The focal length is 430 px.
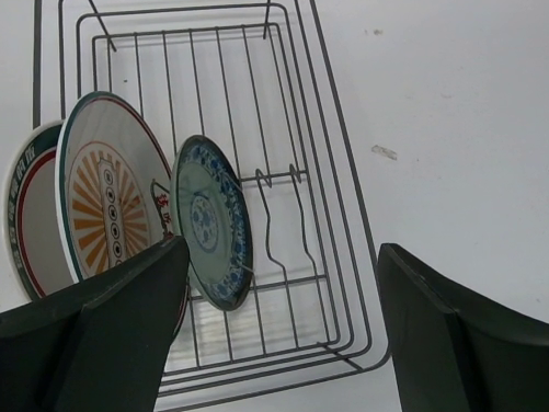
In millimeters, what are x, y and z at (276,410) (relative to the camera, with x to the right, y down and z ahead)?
(2, 188, 397)

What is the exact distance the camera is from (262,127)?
0.481 metres

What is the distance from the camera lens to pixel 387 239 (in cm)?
45.3

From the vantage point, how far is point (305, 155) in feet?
1.557

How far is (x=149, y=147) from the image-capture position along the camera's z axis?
1.292ft

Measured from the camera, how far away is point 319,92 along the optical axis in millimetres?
501

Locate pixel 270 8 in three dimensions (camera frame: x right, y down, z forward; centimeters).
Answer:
(-0.5, -24.7, 53.4)

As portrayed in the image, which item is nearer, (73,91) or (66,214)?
(66,214)

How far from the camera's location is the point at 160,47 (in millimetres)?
506

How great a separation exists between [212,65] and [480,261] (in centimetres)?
37.3

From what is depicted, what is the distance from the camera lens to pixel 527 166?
49.0 centimetres

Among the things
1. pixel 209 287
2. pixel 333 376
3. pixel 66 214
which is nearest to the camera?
pixel 66 214

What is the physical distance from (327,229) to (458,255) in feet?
0.476

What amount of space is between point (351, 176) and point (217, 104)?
0.171 metres

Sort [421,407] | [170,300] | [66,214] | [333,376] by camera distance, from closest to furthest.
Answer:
[421,407] → [170,300] → [66,214] → [333,376]

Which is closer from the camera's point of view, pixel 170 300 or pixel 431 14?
pixel 170 300

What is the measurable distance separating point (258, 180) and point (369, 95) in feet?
0.569

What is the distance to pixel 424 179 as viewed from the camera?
0.477 meters

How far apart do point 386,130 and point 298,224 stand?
0.505 ft

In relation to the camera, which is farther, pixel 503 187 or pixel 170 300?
pixel 503 187

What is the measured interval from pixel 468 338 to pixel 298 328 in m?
0.363

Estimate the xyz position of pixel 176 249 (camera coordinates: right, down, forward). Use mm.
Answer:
(-32, 14, 145)

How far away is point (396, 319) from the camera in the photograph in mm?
120
